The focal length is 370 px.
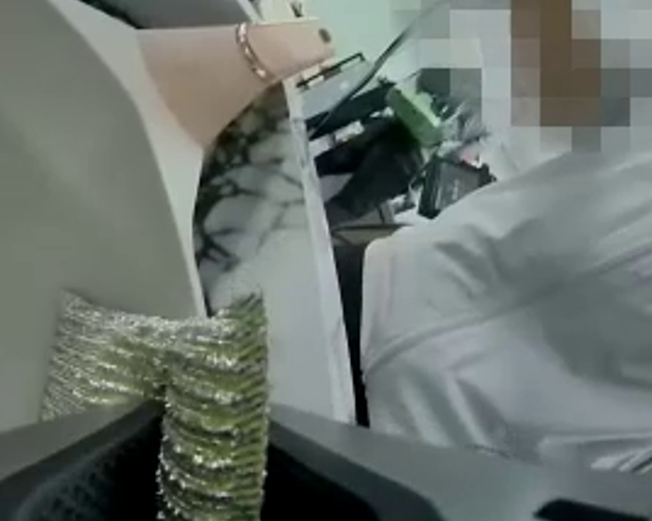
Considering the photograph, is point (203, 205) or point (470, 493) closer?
point (470, 493)

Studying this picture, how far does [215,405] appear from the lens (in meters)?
0.087

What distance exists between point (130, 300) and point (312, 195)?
0.087 metres

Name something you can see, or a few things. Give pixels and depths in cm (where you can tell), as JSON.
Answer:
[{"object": "handle", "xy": [251, 54], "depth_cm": 14.7}, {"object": "metallic mesh scrubber", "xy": [188, 424]}]

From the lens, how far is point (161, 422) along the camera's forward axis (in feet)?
0.296

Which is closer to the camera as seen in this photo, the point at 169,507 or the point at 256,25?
the point at 169,507

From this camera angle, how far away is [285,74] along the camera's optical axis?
17.0 centimetres

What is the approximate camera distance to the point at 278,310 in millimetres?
133

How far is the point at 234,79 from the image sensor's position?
0.141 meters

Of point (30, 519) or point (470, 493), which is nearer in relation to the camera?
point (30, 519)

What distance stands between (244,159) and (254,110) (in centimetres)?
3.7

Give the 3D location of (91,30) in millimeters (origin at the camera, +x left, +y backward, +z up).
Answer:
(71, -89, 76)

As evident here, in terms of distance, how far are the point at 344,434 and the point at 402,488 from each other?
0.023 meters

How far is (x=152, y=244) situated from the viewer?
0.355 ft

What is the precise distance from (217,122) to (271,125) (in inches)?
2.10

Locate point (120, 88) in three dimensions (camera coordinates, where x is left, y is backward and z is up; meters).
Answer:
(0.064, -0.098, 0.057)

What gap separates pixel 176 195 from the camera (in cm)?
11.1

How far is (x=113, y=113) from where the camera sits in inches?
3.93
